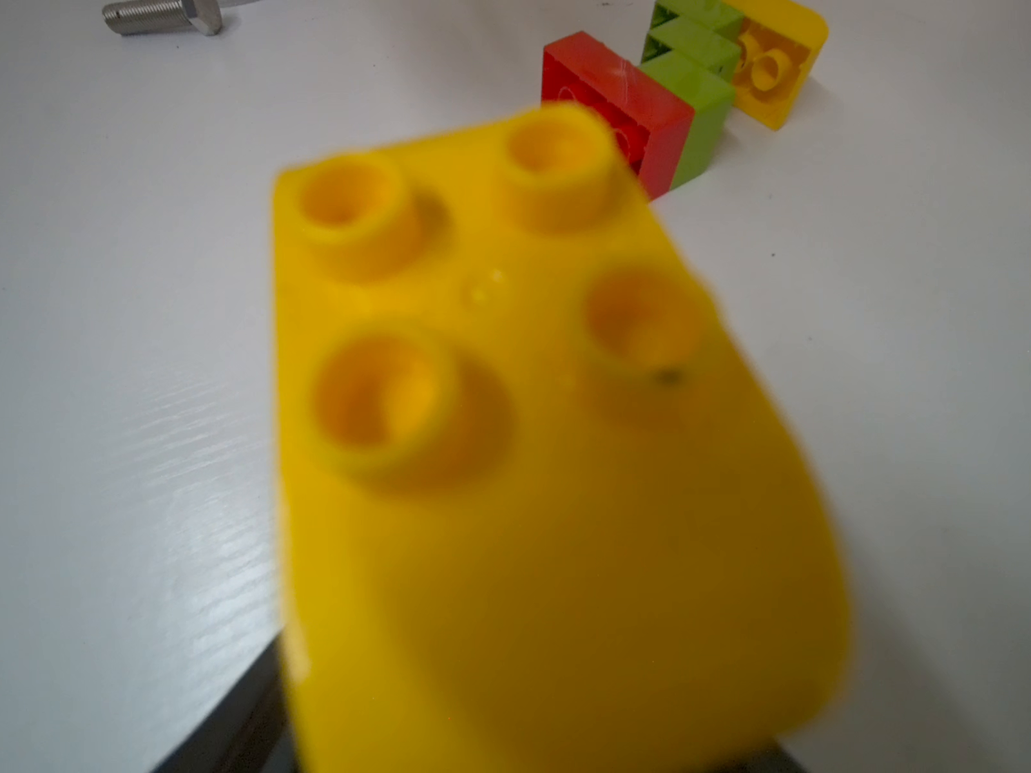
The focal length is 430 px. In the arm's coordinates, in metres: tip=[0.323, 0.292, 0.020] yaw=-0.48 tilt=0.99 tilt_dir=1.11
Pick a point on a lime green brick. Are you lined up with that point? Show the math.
Lime green brick: at (698, 87)
Spot straight below the gripper: (480, 630)
Offset right in the picture ≈ 0.081 m
Offset up in the picture ≈ 0.164 m
Picture right, in the arm's axes = (cos(yaw), sin(yaw)) = (cos(-0.48), sin(-0.48)) = (0.887, -0.462)
Picture up, in the arm's axes = (-sin(yaw), cos(yaw)) = (0.462, 0.887)
Move = offset right × picture right + offset up × picture up = 0.081 × (0.887, -0.462) + 0.164 × (0.462, 0.887) = (0.148, 0.108) m
New position = tip + move = (0.323, 0.292) + (0.148, 0.108) = (0.471, 0.400) m
Length of the move = √(0.148² + 0.108²) = 0.183 m
Lined up (within 0.02 m)? 0.183 ≥ 0.02, so no
